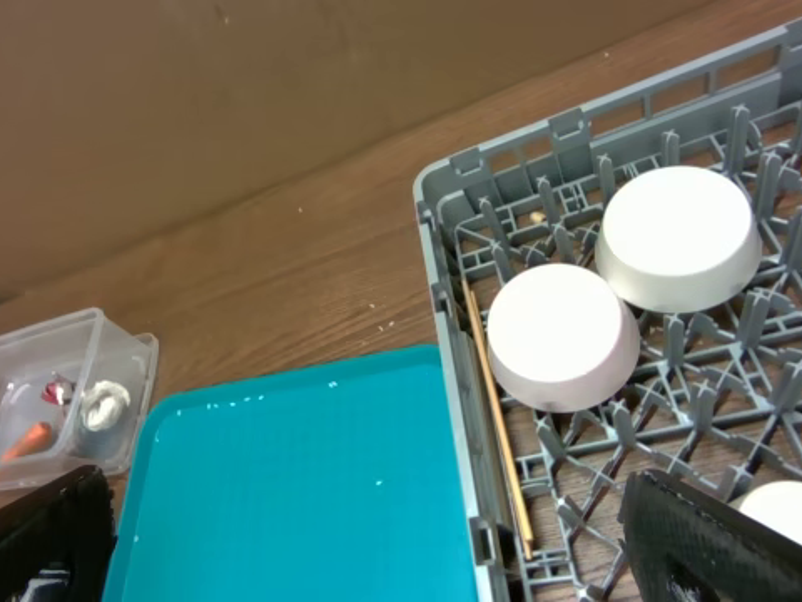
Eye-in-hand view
How big is the gap between the gripper tips and the white bowl @ [679, 249] in centimetres? Digits only. -> 37.7
does the gripper need to shift right to line up with the grey dish rack @ [761, 400]
(Y/N) -> Y
how much further does the gripper need to advance to be level with the grey dish rack @ [761, 400]
(Unit: centimetres) Digits only. -> 25.3
